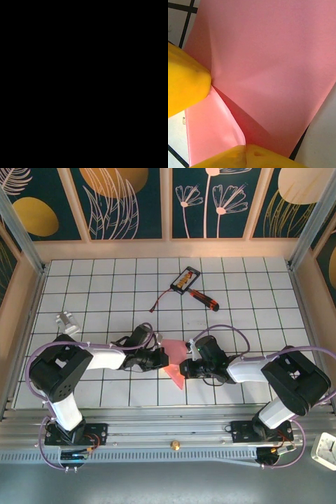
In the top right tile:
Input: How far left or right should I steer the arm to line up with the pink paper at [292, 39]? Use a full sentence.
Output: Seen from the wrist camera, the pink paper at [292, 39] is offset from the fingertips by 22 mm right.
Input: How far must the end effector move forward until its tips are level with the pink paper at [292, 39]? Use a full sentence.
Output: Ignoring sideways offset, the pink paper at [292, 39] is ahead of the fingertips along the approach axis by 18 mm.
